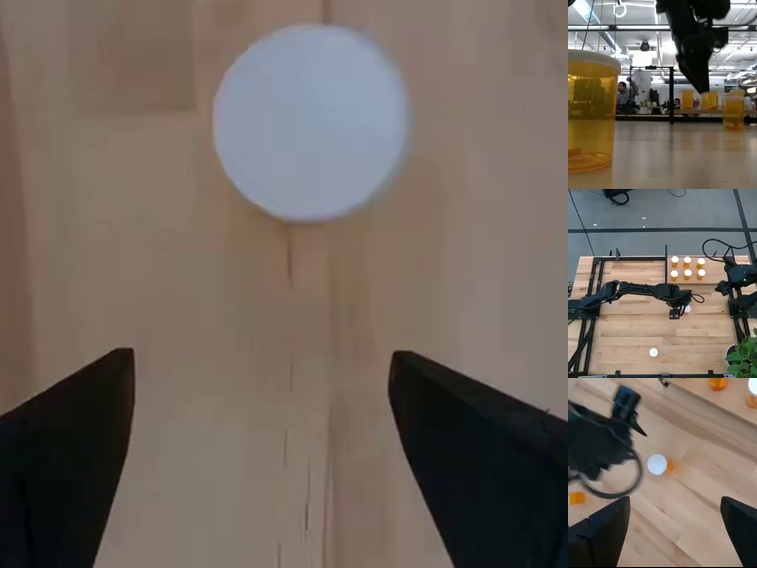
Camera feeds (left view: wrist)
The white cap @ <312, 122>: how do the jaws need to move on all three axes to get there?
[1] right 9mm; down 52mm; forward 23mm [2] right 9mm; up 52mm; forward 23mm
2

